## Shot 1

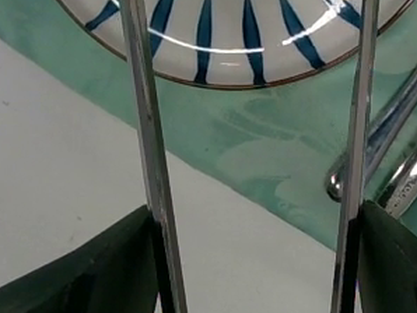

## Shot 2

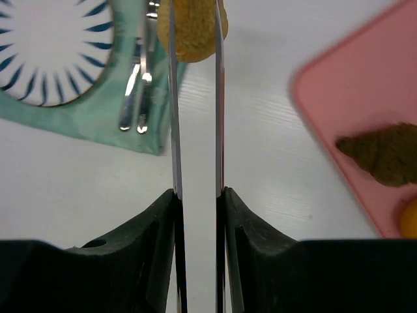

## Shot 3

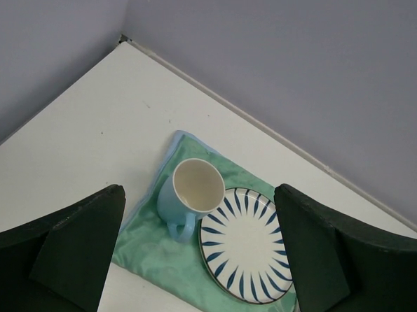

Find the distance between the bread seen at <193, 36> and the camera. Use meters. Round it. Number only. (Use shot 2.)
0.18
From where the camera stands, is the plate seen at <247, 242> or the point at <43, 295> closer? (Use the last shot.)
point at <43, 295>
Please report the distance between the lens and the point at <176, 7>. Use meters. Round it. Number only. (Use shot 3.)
0.57
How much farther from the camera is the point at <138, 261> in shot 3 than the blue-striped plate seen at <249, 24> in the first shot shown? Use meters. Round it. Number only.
0.13
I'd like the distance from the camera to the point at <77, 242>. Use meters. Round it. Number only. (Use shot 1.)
0.32
